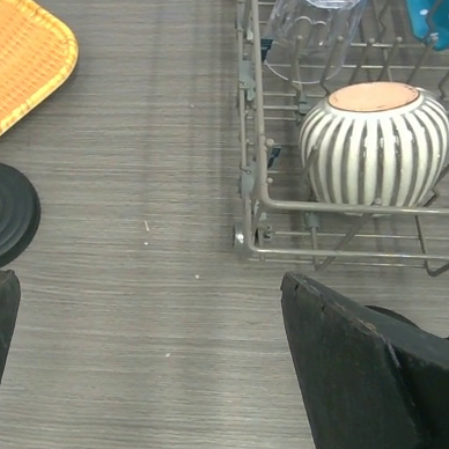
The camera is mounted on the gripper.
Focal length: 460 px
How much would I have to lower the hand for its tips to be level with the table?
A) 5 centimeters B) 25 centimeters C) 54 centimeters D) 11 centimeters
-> B)
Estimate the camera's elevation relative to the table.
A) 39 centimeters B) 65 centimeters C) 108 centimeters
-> A)
